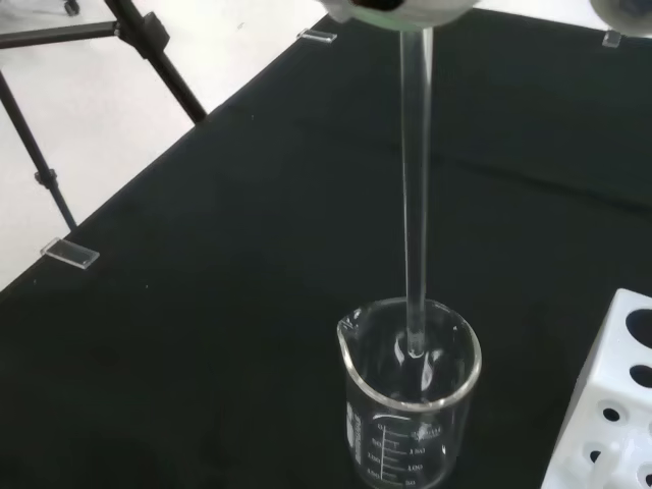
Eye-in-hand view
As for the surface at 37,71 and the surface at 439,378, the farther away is the surface at 37,71.
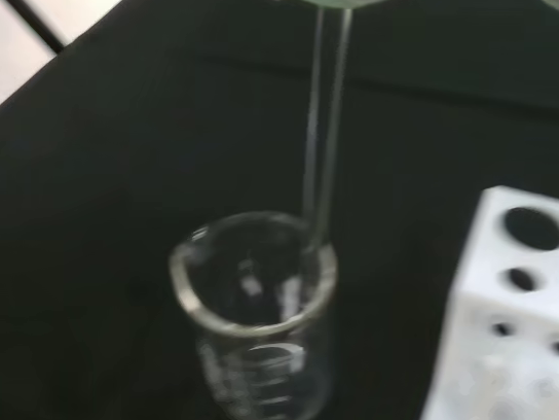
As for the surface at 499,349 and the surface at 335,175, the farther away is the surface at 335,175.
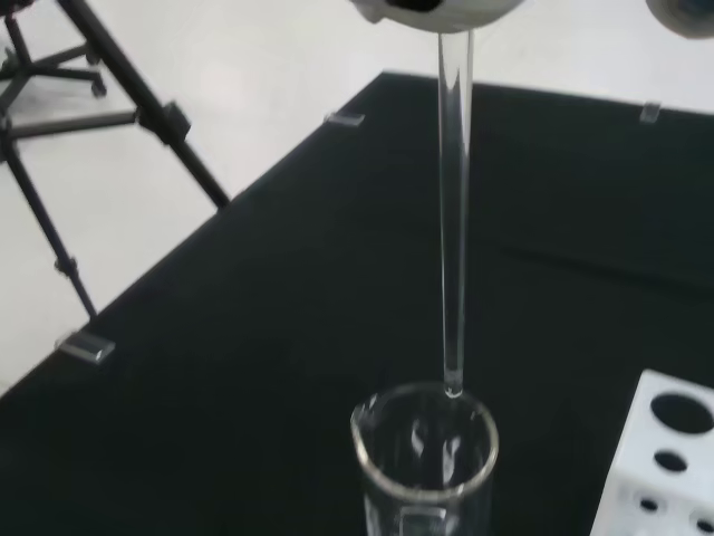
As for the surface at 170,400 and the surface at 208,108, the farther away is the surface at 208,108.
